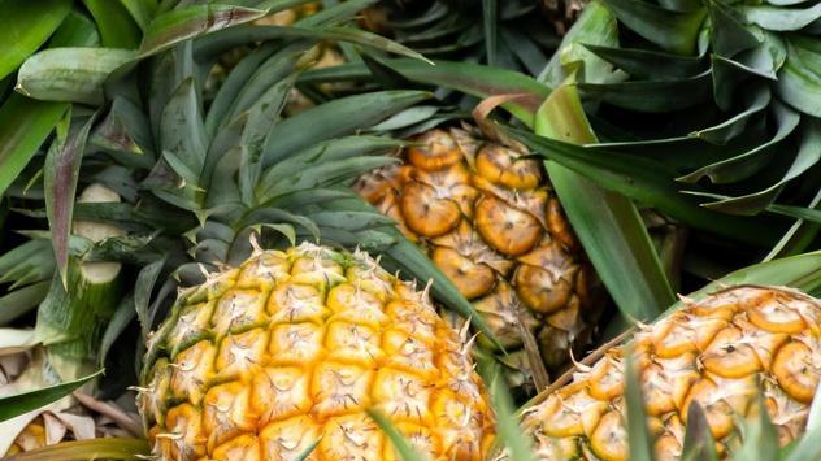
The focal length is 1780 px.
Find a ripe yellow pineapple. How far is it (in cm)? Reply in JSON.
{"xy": [305, 392], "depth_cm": 63.0}
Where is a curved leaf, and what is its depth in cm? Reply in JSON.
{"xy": [606, 218], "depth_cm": 70.2}
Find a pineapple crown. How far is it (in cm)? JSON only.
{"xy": [246, 157], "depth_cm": 66.9}
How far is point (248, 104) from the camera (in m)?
0.687
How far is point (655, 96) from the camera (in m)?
0.688
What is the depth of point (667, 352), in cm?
59.8
